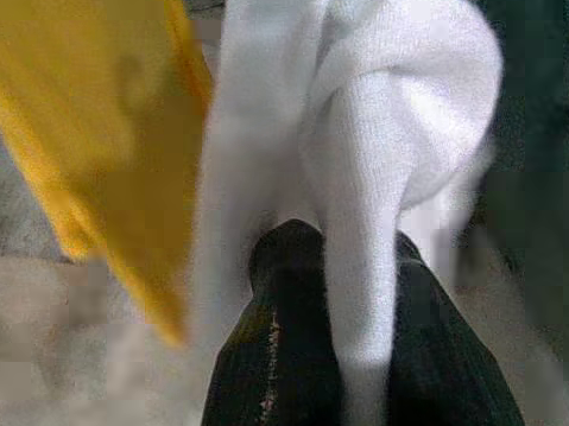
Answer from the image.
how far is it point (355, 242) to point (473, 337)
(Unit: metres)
0.020 meters

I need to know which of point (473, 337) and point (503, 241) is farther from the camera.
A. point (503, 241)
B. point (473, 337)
A.

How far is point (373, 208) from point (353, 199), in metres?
0.003 meters

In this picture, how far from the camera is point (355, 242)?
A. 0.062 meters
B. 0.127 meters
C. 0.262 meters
A.

